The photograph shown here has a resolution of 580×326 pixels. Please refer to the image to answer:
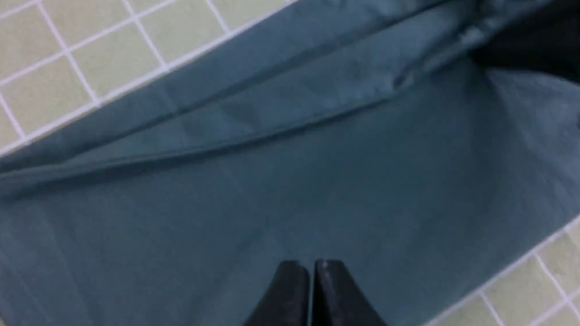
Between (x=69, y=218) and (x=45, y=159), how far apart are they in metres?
0.037

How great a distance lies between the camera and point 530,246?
13.39 inches

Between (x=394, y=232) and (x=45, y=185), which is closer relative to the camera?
(x=45, y=185)

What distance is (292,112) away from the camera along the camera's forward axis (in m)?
0.326

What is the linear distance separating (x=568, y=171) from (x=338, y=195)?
0.161 m

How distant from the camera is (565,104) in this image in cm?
35.6

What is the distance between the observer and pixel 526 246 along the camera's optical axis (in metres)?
0.340

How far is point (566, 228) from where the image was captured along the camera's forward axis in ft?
1.140

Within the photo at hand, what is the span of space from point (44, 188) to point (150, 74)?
0.093 metres

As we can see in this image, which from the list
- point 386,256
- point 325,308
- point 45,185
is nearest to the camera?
point 325,308

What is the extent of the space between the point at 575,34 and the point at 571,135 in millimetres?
86

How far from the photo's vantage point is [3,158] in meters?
0.307

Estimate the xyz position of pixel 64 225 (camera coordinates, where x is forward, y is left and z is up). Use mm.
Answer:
(310, 133, -37)

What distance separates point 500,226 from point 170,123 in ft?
0.728

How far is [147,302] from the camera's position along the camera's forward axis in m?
0.309

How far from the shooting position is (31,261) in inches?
12.09

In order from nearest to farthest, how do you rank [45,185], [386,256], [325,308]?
[325,308]
[45,185]
[386,256]

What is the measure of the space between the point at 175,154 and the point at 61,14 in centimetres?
11.9

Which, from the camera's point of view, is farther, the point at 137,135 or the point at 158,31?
the point at 158,31

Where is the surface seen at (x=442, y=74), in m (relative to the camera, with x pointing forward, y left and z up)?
(0.353, -0.103, 0.061)

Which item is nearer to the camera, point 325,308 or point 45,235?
point 325,308

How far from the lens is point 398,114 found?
0.339m

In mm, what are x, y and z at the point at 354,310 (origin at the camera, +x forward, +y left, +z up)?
(90, -11, -26)
